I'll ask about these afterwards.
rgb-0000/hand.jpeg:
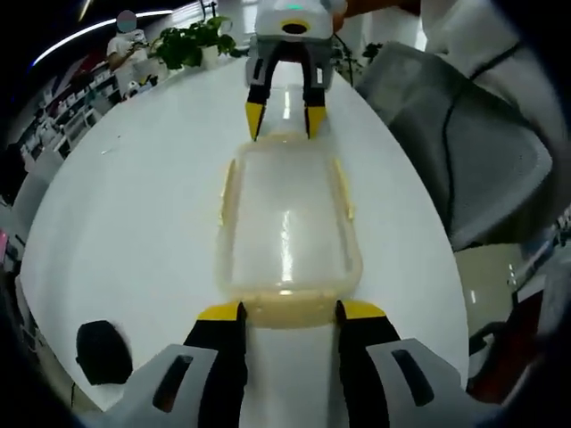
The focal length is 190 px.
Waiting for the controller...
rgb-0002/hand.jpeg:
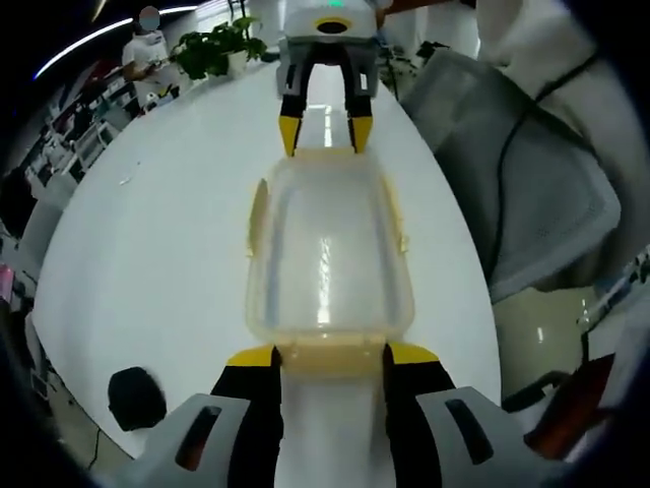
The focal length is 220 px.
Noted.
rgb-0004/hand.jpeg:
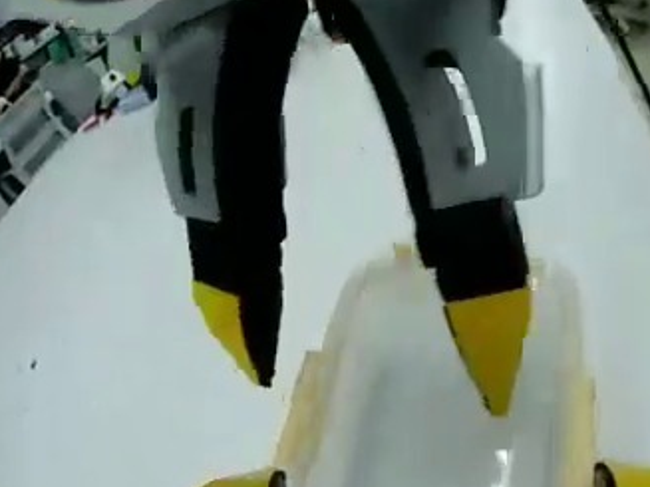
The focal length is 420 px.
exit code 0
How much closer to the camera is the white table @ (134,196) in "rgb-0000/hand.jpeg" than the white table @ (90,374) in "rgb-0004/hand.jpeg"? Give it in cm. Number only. 14.3
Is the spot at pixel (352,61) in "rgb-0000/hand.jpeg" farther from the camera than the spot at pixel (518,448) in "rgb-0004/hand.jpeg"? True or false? true
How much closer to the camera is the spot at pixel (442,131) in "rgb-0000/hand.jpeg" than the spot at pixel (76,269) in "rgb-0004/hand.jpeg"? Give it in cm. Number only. 25.8
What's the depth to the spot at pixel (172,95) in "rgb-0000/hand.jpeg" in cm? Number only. 41.1
